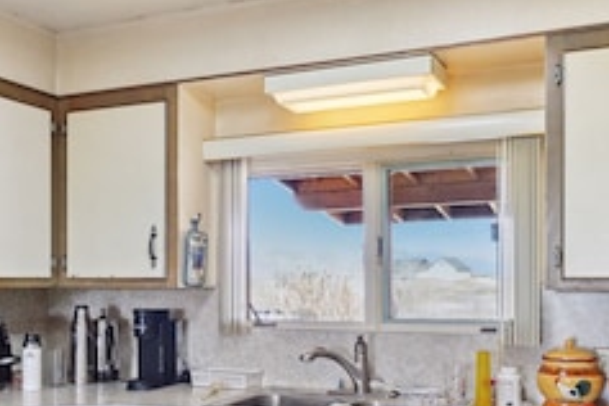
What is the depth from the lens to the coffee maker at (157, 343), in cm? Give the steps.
Opposite edges: (157, 308), (157, 388)
Real size parallel to the image plane ≈ 34.2 cm
Size in pixels = 388 - 308 = 80 px
Focal length ≈ 800 px
Depth = focal length · real size / size in pixels = 800 · 34.2 / 80 = 342.0 cm
